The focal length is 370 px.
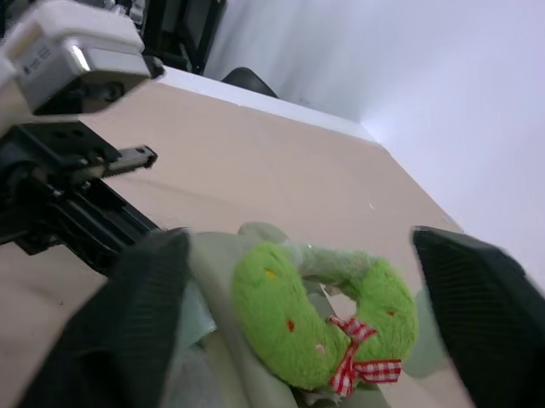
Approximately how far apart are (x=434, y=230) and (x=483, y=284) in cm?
2.5

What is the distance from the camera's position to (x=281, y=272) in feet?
0.421

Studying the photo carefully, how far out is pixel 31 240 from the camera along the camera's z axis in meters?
0.164

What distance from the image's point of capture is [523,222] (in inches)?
24.33

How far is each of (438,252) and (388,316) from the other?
0.183 ft

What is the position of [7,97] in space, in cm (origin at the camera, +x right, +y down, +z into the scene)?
(-10.0, -4.0, 13.6)

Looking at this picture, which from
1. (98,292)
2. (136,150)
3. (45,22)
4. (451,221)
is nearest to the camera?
(98,292)

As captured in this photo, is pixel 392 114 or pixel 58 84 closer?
pixel 58 84

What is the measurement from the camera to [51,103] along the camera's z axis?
0.134 metres

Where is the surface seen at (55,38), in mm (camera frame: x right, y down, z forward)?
(-73, -56, 120)

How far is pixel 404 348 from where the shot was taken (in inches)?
5.25

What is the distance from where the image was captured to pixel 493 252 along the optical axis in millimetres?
78

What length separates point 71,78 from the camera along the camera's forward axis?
0.407 feet

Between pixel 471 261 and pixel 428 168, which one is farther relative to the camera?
pixel 428 168

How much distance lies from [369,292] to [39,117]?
15.3cm

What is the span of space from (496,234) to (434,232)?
26.08 inches

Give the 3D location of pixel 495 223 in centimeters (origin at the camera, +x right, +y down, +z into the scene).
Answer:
(39.5, 3.5, 65.4)

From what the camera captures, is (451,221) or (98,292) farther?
(451,221)

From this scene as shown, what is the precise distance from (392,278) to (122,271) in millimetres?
113

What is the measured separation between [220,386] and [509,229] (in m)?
0.661

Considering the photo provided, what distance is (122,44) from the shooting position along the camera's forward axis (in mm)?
141

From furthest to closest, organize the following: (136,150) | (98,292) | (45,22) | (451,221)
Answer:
(451,221)
(136,150)
(45,22)
(98,292)

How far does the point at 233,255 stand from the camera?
0.134 m
